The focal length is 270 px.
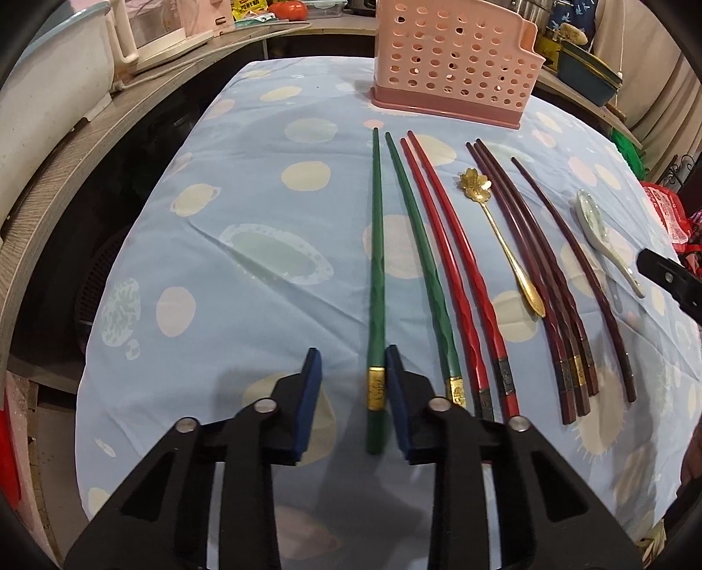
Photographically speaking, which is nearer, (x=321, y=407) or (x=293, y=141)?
(x=321, y=407)

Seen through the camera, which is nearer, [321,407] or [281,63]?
[321,407]

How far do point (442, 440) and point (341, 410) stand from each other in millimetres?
59

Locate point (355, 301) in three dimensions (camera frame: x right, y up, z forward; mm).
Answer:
(2, -8, 138)

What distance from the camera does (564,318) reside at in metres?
0.131

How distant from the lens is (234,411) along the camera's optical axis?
0.110 m

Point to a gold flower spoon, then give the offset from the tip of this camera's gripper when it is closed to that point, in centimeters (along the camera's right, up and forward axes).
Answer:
[504,245], offset (10.2, 6.1, 2.7)

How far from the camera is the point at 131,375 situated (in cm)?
11.3

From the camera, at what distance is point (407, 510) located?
90 millimetres

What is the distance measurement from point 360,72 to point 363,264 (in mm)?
326

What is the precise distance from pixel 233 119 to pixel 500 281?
29.1cm

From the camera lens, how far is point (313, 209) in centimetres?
16.5

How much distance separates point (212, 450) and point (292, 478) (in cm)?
5.5

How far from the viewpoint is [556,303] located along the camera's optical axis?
137 millimetres

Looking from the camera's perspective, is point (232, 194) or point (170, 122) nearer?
point (232, 194)

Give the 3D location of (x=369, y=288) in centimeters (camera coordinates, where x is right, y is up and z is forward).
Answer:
(0.9, -0.2, 14.1)

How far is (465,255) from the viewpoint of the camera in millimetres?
151

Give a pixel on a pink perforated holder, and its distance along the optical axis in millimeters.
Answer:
(452, 65), 190 millimeters

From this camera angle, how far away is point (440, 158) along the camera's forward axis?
197 millimetres
